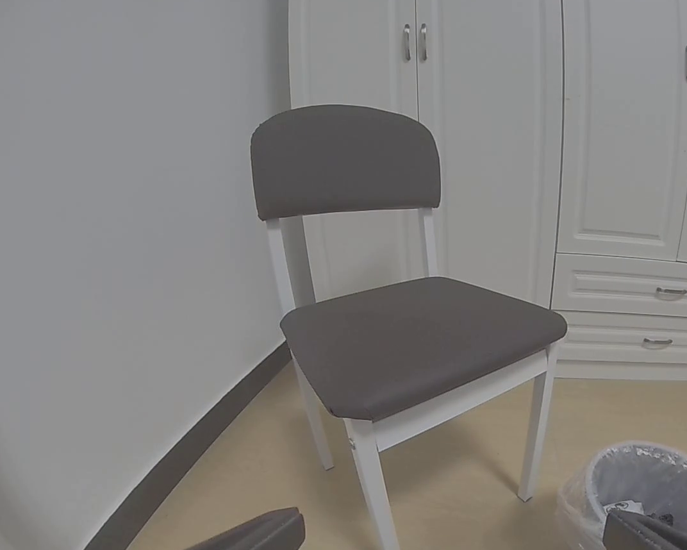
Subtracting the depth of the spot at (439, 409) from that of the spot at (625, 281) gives 39cm.
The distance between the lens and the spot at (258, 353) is 122cm.
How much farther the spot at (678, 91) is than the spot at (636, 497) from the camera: 26cm.
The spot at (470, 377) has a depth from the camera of 36cm.
